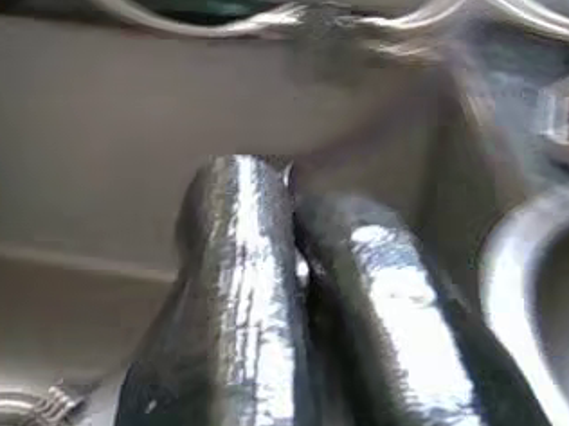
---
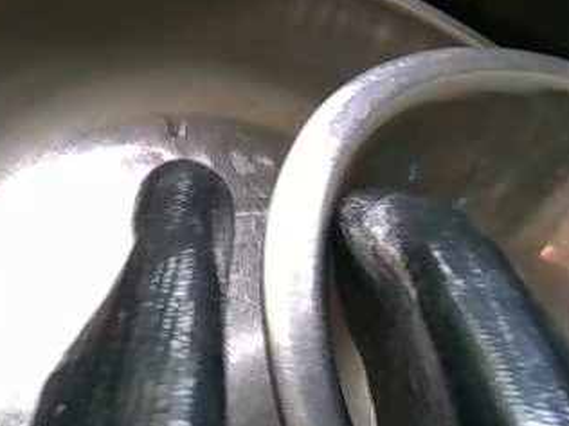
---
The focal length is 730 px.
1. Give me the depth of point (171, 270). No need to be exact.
73 millimeters
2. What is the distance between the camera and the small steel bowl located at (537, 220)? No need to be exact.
154 millimeters
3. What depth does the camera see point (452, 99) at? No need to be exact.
129 millimeters
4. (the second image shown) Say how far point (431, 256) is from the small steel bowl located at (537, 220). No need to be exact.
83 millimeters
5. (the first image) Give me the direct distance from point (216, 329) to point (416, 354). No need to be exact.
17 millimeters
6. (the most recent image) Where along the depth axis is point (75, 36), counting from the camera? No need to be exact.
136 millimeters
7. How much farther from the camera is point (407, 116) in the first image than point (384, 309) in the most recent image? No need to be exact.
432 millimeters
